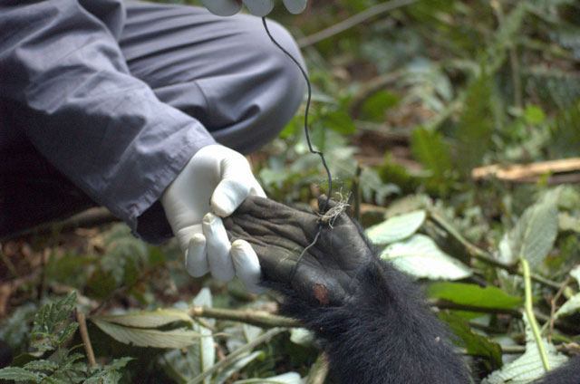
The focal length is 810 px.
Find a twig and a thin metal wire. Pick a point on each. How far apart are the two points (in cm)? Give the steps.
Twig: pixel (485, 254), depth ≈ 112.5 cm
Thin metal wire: pixel (309, 146), depth ≈ 86.7 cm
Gap in the image plane ≈ 28.6 cm
Depth gap = 112.5 - 86.7 = 25.8 cm
Straight-line distance = √(gap in the image plane² + depth gap²) = √(28.6² + 25.8²) = 38.5 cm
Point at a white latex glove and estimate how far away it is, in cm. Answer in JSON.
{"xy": [205, 227], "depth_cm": 86.0}
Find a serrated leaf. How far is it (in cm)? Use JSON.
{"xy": [149, 336], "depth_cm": 98.0}
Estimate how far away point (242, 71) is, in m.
1.12
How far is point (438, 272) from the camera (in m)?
1.04
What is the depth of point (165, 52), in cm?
111.3
